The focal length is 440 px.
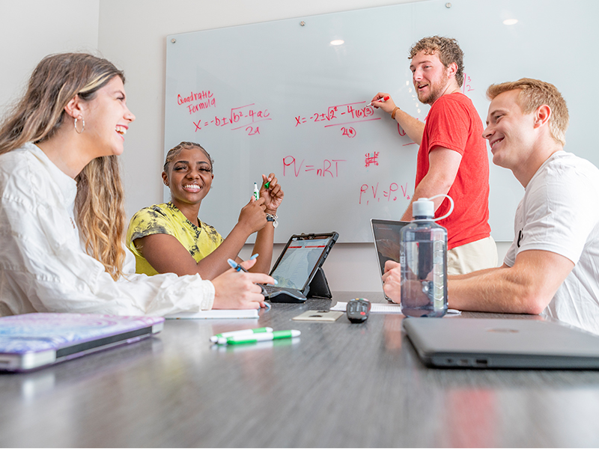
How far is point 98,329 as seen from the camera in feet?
1.70

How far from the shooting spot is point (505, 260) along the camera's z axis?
1.28 m

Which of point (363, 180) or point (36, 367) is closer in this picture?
point (36, 367)

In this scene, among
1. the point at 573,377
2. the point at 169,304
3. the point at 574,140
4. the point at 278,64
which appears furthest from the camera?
the point at 278,64

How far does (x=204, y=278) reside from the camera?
1389 millimetres

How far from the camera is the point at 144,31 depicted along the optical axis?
2.61 metres

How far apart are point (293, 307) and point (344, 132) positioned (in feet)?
4.23

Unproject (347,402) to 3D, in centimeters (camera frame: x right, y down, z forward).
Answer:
(4, 14, 36)

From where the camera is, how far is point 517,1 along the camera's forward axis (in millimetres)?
1995

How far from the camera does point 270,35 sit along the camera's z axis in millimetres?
2333

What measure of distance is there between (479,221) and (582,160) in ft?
1.82

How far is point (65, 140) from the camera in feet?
3.53

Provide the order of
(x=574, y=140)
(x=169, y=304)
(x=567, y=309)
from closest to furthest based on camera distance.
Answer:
(x=169, y=304)
(x=567, y=309)
(x=574, y=140)

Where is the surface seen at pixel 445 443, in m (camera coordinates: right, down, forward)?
(0.09, 0.14, 0.28)

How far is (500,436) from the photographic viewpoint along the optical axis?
0.97 ft

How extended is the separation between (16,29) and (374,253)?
204 cm

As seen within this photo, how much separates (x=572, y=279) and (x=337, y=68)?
153 centimetres

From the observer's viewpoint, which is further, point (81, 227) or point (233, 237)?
point (233, 237)

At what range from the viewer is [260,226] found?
165cm

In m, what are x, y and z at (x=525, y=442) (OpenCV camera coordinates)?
(0.15, 0.14, 0.29)

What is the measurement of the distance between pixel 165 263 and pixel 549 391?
1.19 m

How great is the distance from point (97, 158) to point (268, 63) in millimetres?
1295

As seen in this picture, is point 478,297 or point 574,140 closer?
point 478,297
